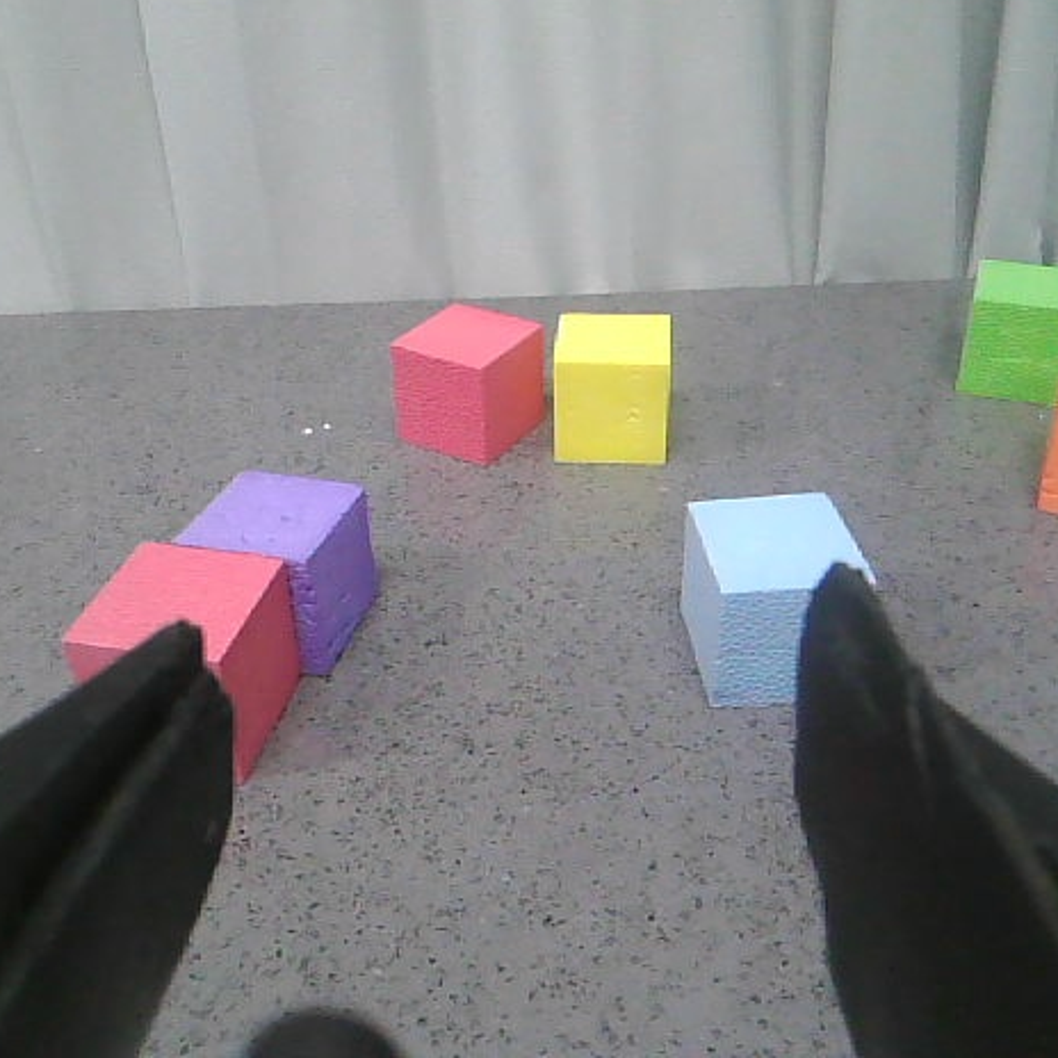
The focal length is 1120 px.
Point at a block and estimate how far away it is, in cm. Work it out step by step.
Location: (755, 555)
Edge pixels: (769, 498), (784, 700)
Span in pixels = sqrt((784 - 769)^2 + (700 - 498)^2) = 203 px
True span ≈ 8.1 cm
Distance from the camera = focal length * true span / span in pixels = 1120 * 8.1 / 203 = 44.7 cm
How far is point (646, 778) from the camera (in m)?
0.415
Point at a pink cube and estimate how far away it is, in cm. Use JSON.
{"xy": [473, 363], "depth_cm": 57.6}
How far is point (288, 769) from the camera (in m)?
0.423
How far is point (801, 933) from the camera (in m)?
0.359
